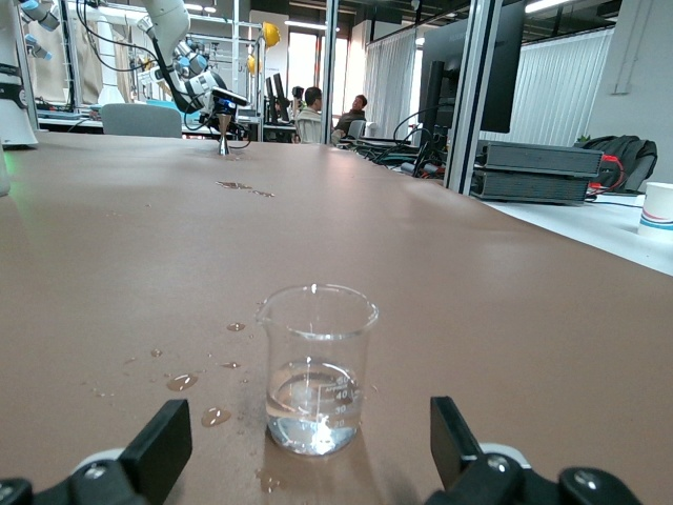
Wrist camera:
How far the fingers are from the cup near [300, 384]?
1.0cm.

